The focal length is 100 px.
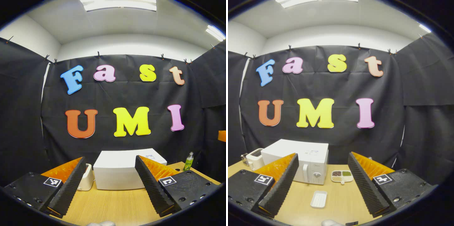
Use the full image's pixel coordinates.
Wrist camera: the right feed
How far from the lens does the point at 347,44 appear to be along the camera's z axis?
939 mm

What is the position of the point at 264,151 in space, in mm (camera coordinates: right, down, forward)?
(-464, 276, 448)

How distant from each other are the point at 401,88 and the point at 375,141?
2.355 ft

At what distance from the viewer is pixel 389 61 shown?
94.1 centimetres

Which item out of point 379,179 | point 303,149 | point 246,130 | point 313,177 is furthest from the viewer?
point 246,130

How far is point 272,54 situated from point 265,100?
68.4cm

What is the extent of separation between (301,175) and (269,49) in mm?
1677

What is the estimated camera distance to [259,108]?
804 millimetres

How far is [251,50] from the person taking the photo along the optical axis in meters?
0.688

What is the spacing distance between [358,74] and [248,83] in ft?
3.979

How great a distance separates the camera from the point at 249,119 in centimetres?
75.2

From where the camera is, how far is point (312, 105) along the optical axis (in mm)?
923

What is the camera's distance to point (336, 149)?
90.9cm

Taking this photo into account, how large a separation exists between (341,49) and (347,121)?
2.877 ft

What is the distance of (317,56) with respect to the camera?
892 millimetres

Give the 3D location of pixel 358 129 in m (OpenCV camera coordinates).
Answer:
(0.167, 0.176, 0.926)

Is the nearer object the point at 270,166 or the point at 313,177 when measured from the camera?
the point at 270,166

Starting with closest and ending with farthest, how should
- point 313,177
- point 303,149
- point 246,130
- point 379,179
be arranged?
point 379,179 → point 313,177 → point 303,149 → point 246,130

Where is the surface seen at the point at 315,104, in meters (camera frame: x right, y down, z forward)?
(-0.236, -0.097, 0.924)

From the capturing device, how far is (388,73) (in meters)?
0.935

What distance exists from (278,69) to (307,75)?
14.47 inches

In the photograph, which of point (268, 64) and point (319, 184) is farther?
point (268, 64)

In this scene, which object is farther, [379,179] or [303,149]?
[303,149]
